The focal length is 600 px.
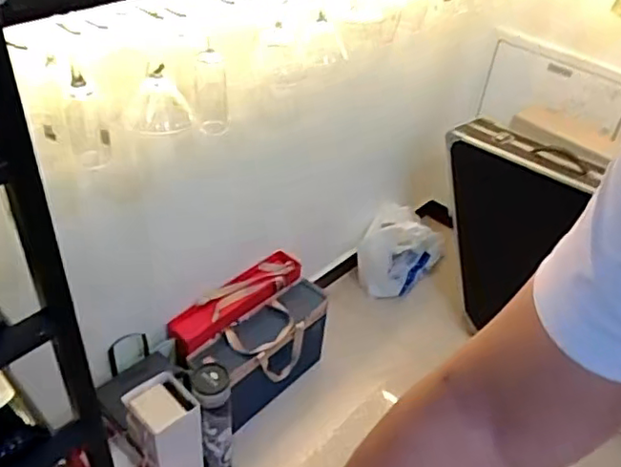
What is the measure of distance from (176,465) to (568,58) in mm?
1429

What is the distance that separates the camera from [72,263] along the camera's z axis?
1.314 m

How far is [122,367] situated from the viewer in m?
1.354

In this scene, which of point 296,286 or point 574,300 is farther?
point 296,286

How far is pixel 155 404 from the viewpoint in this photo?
1.132 m

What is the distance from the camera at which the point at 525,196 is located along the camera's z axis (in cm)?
165.1

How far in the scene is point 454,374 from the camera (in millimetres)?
390

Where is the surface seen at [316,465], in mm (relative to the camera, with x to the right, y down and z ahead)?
(25, 989, 2534)

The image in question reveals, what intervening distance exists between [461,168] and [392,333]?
0.646 meters

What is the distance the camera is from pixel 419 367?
209.5 cm

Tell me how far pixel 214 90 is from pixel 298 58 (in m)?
0.173

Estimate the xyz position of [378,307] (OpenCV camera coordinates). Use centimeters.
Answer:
(21.8, 23.6, 190.5)

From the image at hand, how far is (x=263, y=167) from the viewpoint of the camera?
150.4cm

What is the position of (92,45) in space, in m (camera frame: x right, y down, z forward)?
(-0.327, -0.281, 0.912)

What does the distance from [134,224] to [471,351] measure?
108.2 centimetres

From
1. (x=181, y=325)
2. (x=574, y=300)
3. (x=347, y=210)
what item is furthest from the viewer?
(x=347, y=210)

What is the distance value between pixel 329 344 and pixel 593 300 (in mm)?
1686

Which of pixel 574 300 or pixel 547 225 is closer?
pixel 574 300

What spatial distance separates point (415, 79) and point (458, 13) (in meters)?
0.209

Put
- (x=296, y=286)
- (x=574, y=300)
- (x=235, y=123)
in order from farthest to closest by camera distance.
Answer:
(x=296, y=286), (x=235, y=123), (x=574, y=300)

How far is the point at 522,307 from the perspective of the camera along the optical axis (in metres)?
0.367

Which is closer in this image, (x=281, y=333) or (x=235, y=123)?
(x=235, y=123)

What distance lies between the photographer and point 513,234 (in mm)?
1699
